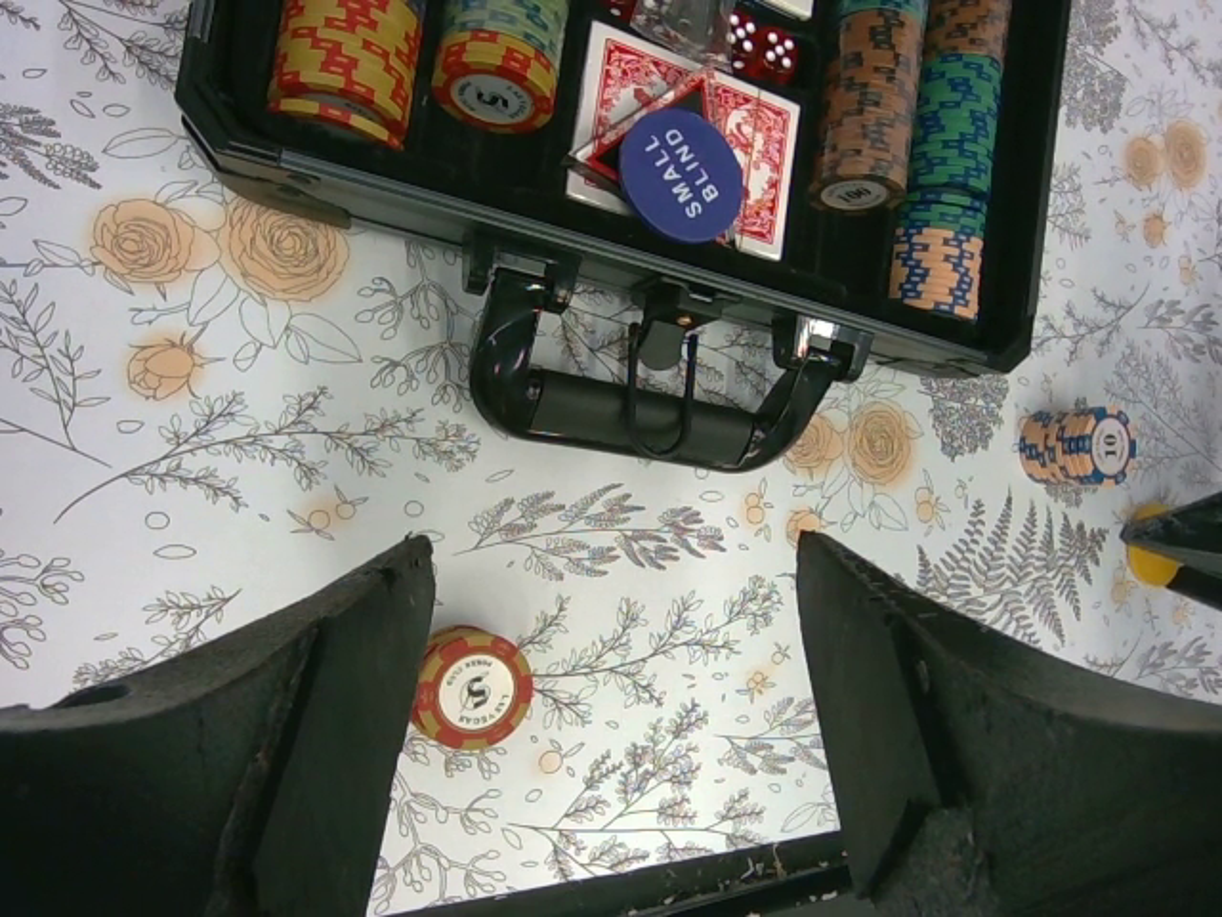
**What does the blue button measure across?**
1.9 inches

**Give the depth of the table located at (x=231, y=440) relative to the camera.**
9.5 inches

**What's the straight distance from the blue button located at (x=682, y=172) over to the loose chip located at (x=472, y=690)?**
7.6 inches

